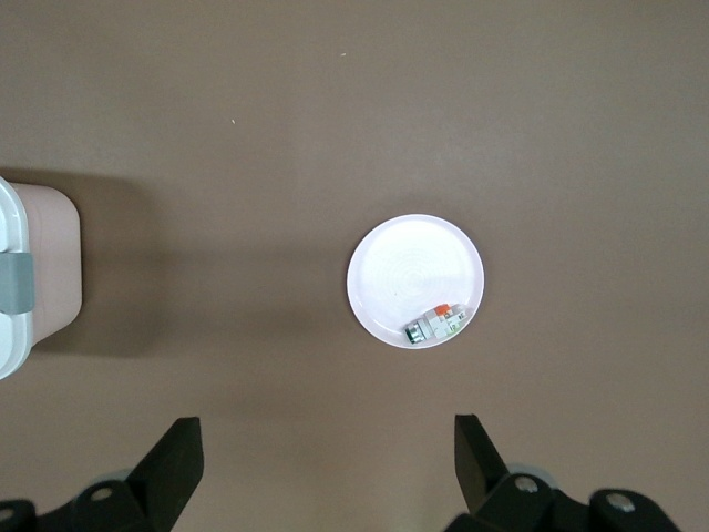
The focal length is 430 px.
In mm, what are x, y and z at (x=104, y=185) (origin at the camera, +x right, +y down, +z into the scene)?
(-344, -112, 579)

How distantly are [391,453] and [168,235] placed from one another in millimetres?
449

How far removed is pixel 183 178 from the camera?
576 mm

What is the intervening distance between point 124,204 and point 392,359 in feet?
1.409

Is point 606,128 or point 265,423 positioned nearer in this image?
point 606,128

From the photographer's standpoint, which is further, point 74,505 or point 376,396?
point 376,396

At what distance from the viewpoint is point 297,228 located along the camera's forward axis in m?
0.585

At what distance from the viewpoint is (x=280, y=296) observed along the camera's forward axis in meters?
0.601

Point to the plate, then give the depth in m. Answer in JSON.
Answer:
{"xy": [410, 267], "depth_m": 0.588}

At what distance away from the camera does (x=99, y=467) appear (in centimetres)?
64.6

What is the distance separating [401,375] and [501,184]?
29.8cm

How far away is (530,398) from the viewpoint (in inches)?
24.31

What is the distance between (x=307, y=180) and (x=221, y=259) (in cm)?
16.3

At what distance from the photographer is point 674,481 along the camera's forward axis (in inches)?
24.99

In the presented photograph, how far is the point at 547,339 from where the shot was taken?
0.603m

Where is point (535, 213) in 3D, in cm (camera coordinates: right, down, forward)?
(24.0, -7.3, 57.5)

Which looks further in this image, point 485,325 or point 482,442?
point 485,325

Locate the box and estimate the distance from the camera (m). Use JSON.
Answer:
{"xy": [33, 278], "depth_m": 0.464}

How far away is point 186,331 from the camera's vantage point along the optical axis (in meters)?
0.611
